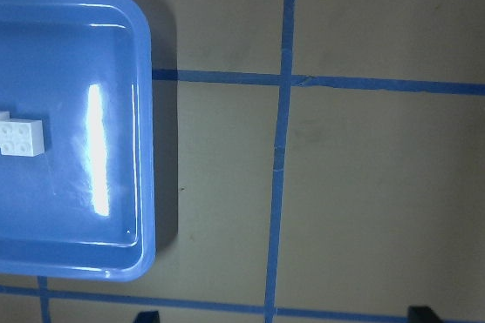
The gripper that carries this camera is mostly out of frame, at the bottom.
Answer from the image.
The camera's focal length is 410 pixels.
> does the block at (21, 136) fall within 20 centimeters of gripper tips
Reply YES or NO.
NO
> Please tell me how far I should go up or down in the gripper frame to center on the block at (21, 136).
up: 6.6 centimeters
